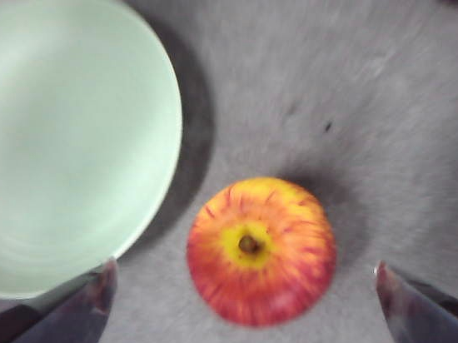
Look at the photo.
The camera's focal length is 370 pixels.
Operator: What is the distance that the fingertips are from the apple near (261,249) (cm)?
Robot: 3.0
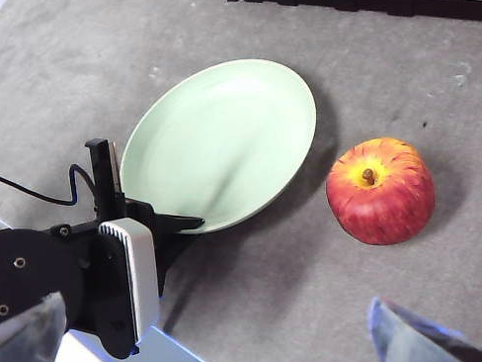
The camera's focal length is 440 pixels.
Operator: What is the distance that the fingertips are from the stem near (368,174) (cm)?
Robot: 20.6
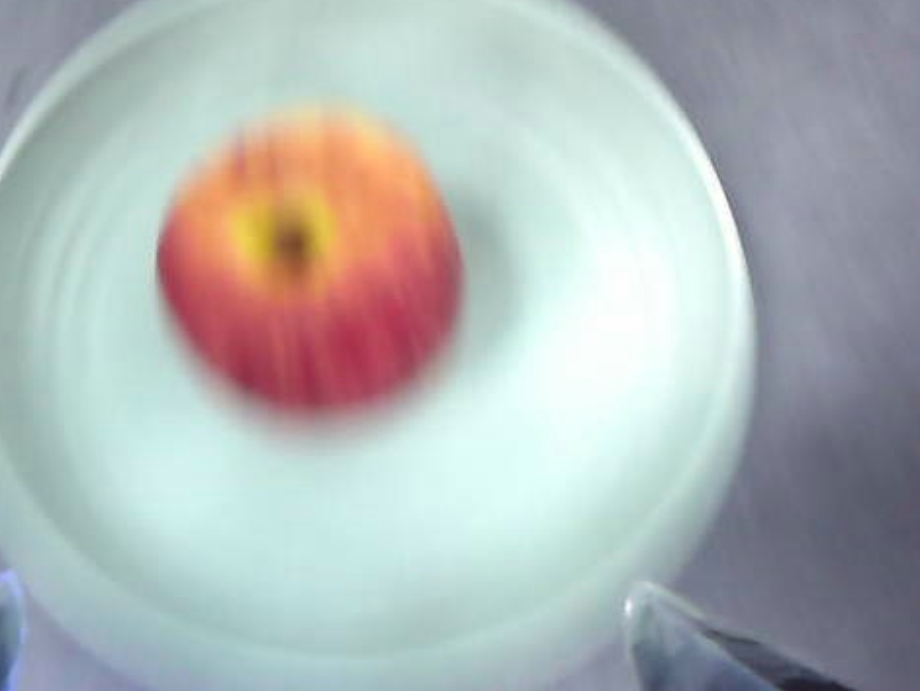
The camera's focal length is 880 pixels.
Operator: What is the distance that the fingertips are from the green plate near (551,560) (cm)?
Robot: 11.0
